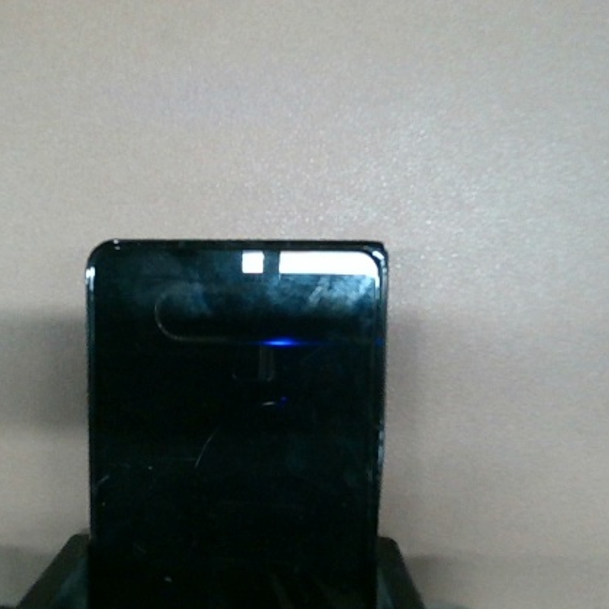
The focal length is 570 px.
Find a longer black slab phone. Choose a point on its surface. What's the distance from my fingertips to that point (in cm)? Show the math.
Where the fingertips would meet: pixel (238, 558), depth ≈ 16.4 cm
Longer black slab phone: pixel (237, 351), depth ≈ 13.1 cm
Ahead = object depth - fingertip depth = 13.1 - 16.4 = -3.3 cm
Right of the fingertips ≈ 0.2 cm
Down from the fingertips ≈ -6.0 cm
Straight-line distance = √(ahead² + right² + down²) = √((-3.3)² + 0.2² + (-6.0)²) = 6.9 cm
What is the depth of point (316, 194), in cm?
14.1
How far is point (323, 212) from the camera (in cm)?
14.1
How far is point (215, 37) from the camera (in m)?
0.138
